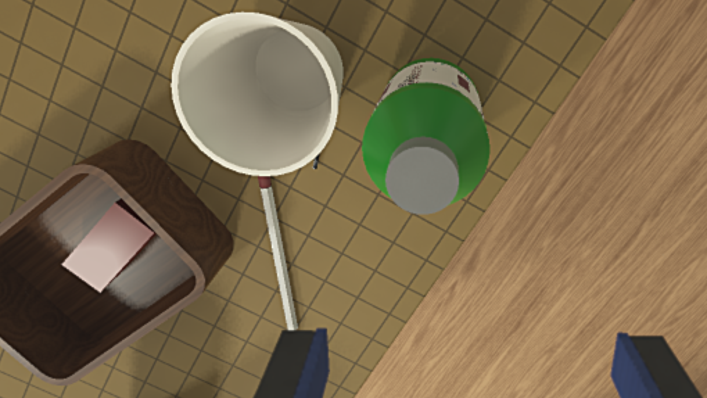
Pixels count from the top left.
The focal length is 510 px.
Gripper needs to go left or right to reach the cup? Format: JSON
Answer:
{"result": "left"}
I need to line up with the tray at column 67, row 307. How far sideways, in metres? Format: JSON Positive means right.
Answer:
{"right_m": -0.281}
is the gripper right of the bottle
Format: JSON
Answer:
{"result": true}
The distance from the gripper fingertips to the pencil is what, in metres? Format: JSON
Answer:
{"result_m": 0.268}
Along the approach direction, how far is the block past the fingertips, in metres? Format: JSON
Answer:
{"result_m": 0.206}
